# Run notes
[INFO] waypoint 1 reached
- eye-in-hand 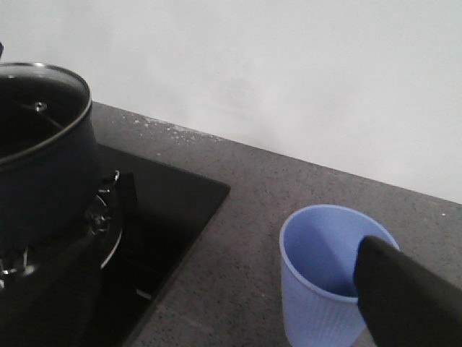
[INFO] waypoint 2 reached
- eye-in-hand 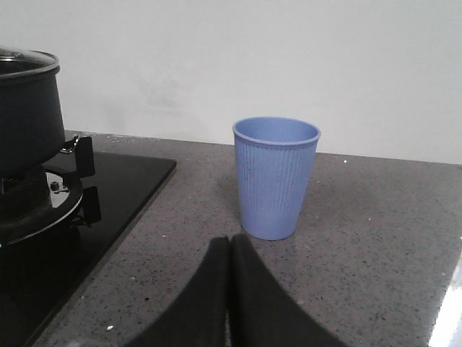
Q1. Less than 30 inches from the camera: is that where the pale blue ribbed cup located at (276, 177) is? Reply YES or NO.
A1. YES

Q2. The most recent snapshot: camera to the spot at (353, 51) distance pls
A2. ~20.1 inches

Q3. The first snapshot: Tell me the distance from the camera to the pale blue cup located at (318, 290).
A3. ~8.7 inches

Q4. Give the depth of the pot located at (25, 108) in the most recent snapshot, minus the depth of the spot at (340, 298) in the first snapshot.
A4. 3.4 inches

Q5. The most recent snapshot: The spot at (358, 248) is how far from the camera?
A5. ~13.6 inches

